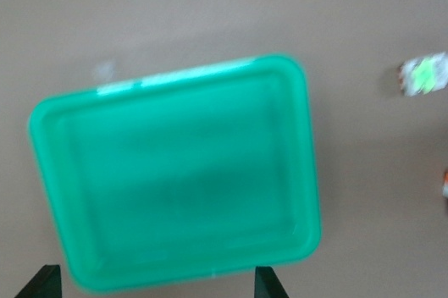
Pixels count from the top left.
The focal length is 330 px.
### How far in the gripper's pointing direction does the green tray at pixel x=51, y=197 lie beyond the fingertips?
Approx. 23.3 centimeters

### distance left right from fingers to the green tray?
Left: 14.6 centimeters

